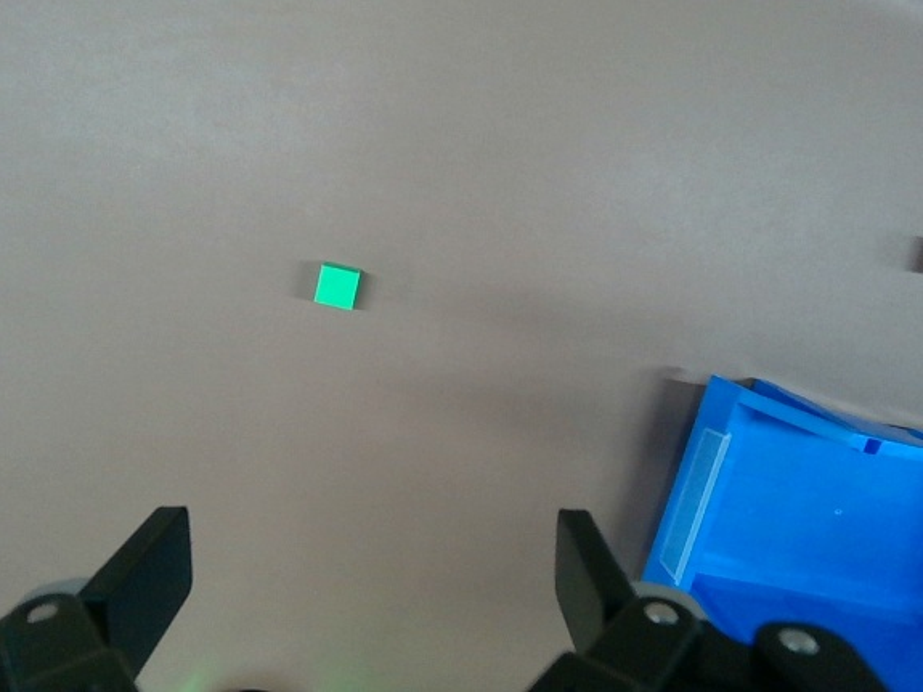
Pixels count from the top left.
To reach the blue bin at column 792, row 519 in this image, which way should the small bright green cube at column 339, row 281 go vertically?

down

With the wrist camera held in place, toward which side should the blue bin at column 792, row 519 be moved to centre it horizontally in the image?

left

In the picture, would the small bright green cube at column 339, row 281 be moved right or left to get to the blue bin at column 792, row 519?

right

